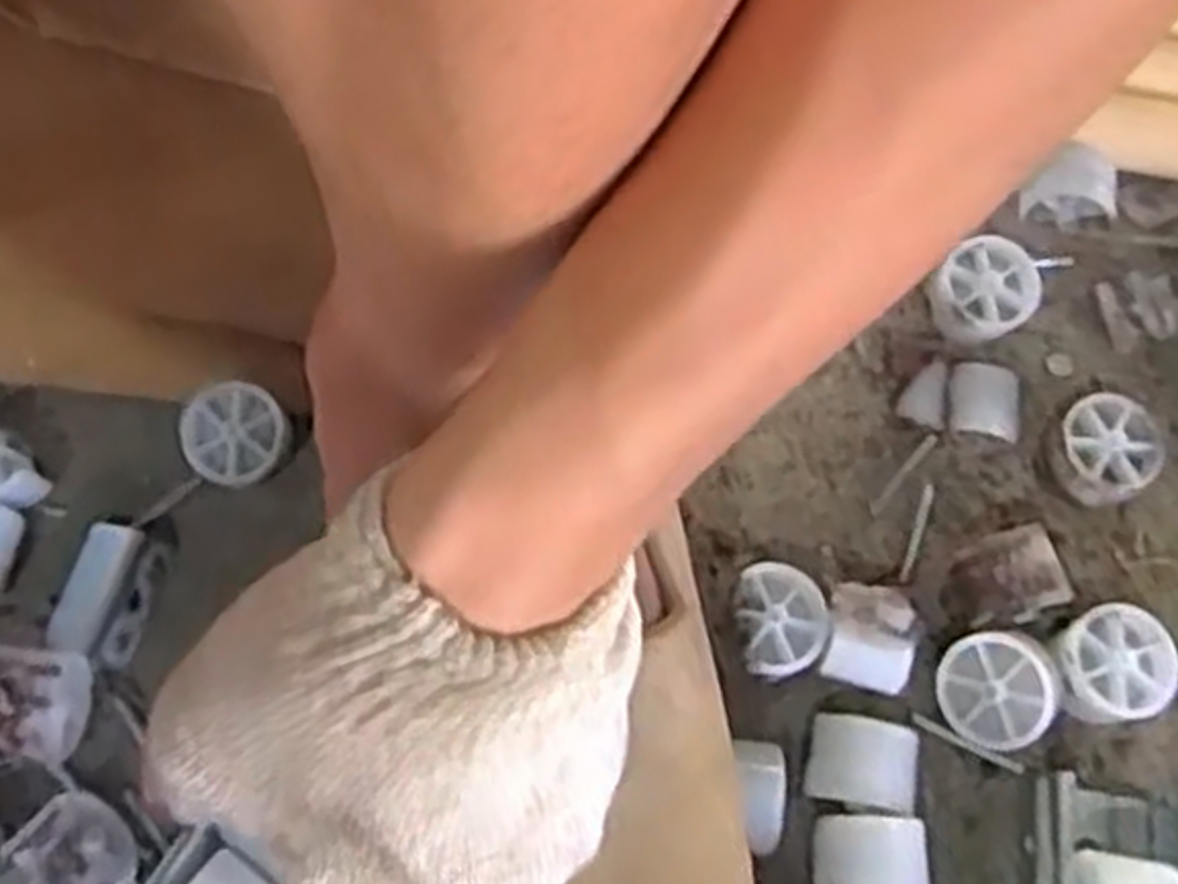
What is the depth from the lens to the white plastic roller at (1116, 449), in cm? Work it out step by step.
Edge pixels: (1107, 391), (1107, 507)
Real size across the line of sight ≈ 4.0 cm
Apparent size = 507 − 391 = 116 px
Focal length ≈ 1380 px
Depth = focal length × real size / apparent size = 1380 × 4.0 / 116 = 47.6 cm
